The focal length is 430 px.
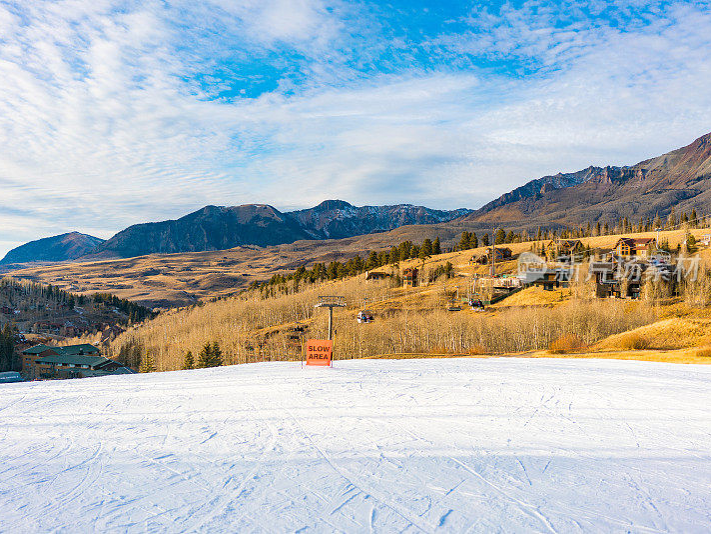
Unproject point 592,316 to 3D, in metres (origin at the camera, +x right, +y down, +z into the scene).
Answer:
(29.57, 6.25, 55.43)

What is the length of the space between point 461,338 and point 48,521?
5893cm

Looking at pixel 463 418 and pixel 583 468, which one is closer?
pixel 583 468

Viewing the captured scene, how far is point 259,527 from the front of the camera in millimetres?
5124

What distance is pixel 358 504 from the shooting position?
5.79 m

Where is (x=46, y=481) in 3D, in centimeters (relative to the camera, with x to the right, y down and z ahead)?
(-474, 329, 648)

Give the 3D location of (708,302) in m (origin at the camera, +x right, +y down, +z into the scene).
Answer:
(41.94, 4.29, 53.30)

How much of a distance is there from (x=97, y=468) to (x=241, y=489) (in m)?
2.73

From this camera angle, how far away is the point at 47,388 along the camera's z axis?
14983mm

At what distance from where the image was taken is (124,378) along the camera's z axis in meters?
18.5

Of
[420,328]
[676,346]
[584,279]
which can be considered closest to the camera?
[676,346]

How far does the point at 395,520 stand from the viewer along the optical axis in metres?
5.41

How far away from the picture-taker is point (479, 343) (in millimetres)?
57863

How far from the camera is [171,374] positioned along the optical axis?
19086 millimetres

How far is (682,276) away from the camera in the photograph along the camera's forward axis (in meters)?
65.5

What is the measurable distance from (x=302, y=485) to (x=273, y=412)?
4.63 m

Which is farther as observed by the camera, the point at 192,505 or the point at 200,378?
the point at 200,378

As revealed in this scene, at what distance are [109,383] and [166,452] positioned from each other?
10562 mm

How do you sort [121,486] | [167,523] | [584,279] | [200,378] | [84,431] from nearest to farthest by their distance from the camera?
[167,523] → [121,486] → [84,431] → [200,378] → [584,279]

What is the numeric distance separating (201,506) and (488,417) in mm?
7227

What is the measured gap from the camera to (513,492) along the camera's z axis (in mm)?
6308

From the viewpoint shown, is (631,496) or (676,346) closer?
(631,496)

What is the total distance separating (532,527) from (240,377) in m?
13.6
